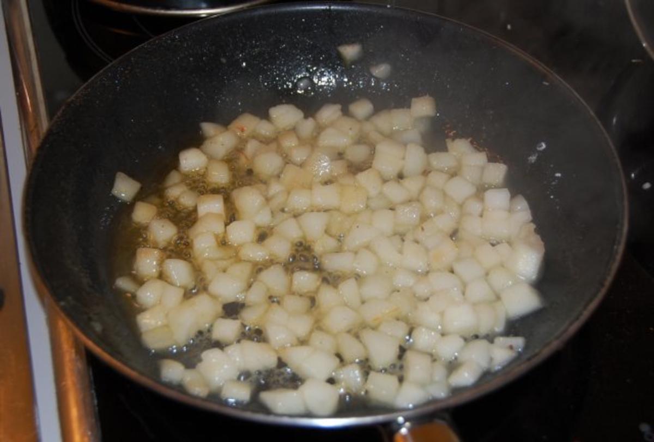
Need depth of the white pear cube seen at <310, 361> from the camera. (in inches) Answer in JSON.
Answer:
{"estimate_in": 18.1}
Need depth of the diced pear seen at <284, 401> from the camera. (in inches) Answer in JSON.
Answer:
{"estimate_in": 17.5}
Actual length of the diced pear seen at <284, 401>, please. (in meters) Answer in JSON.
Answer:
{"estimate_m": 0.021}
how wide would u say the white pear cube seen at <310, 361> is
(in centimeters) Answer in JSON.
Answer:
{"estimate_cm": 1.4}
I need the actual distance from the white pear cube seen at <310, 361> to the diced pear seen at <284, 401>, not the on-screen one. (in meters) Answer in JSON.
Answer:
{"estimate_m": 0.024}
